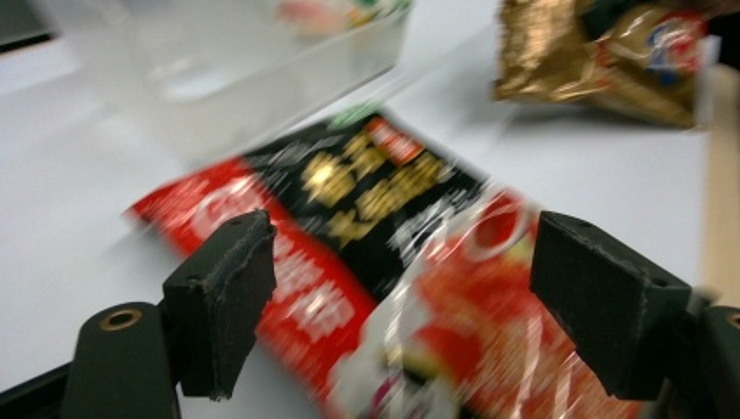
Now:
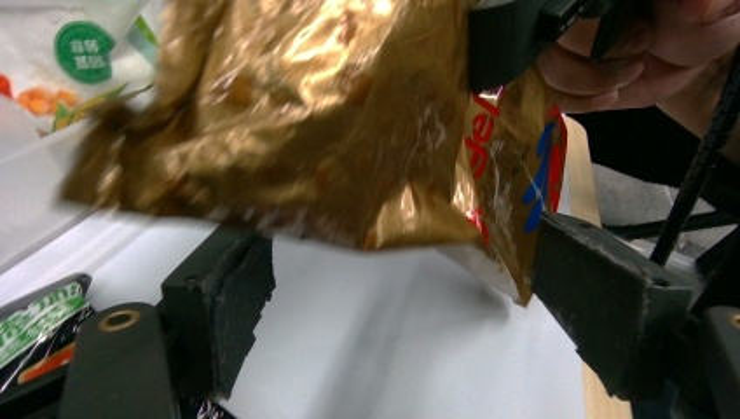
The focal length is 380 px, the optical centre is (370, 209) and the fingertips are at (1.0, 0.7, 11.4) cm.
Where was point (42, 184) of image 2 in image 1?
[333, 67]
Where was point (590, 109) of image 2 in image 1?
[717, 13]
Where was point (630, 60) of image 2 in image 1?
out of view
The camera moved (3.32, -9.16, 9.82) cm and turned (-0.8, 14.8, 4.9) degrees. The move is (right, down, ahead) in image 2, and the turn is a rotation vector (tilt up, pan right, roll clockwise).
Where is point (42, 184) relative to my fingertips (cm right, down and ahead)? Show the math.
Same point in image 1: (333, 67)
Lens distortion: small
With the camera's turn undone = (333, 67) rotated by (0.8, -14.8, -4.9) degrees = (215, 60)
Disparity in x = 215 - 42 = 173 px
Pixels from centre = 215 - 370 = -155 px
Depth = (focal length × move right - pixels from centre × move ahead) / disparity = (380 × 3.32 - (-155) × 9.82) / 173 = (1261.6 - (-1522.1)) / 173 = 2783.7 / 173 = 16.1 cm
Right of the camera = (x - centre x) × depth / focal length = (42 - 370) × 16.1 / 380 = -13.9 cm
Down from the camera = (y - centre y) × depth / focal length = (184 - 209) × 16.1 / 380 = -1.1 cm
From the fingertips = (right, down, depth) - fingertips = (-13.9, -1.1, 16.1) - (1.0, 0.7, 11.4) = (-14.9, -1.8, 4.7) cm
Between the fingers? no
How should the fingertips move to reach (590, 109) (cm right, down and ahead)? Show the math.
Same point in image 1: (717, 13)
Lens distortion: small
With the camera's turn undone = (717, 13) rotated by (0.8, -14.8, -4.9) degrees = (556, 18)
Disparity in y = 18 - 109 = -91 px
Pixels from centre = 18 - 209 = -191 px
Depth = (focal length × move down - pixels from centre × move ahead) / disparity = (380 × (-9.16) - (-191) × 9.82) / (-91) = (-3480.8 - (-1875.62)) / (-91) = -1605.18 / (-91) = 17.6 cm
Right of the camera = (x - centre x) × depth / focal length = (590 - 370) × 17.6 / 380 = 10.2 cm
Down from the camera = (y - centre y) × depth / focal length = (109 - 209) × 17.6 / 380 = -4.6 cm
From the fingertips = (right, down, depth) - fingertips = (10.2, -4.6, 17.6) - (1.0, 0.7, 11.4) = (9.2, -5.3, 6.2) cm
Between the fingers? no
